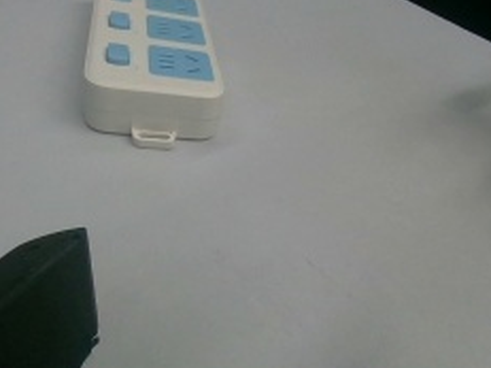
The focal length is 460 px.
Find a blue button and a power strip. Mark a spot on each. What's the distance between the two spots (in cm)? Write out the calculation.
Blue button: at (117, 49), depth ≈ 24.4 cm
Power strip: at (151, 101), depth ≈ 23.2 cm
Gap across the image ≈ 3.7 cm
Depth gap = 24.4 − 23.2 = 1.2 cm
Distance = √(gap across the image² + depth gap²) = √(3.7² + 1.2²) = 3.9 cm
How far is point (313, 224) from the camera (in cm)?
23.5
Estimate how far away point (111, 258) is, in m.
0.187
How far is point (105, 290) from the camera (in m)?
0.176
